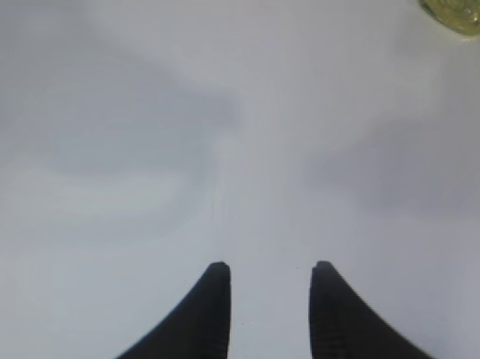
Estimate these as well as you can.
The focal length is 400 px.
[INFO] forward reach from fingertips to the yellow bottle seen at (469, 16): 19 centimeters.
[INFO] offset from gripper axis to the yellow bottle seen at (469, 16): 13 centimeters to the right / 8 centimeters up.
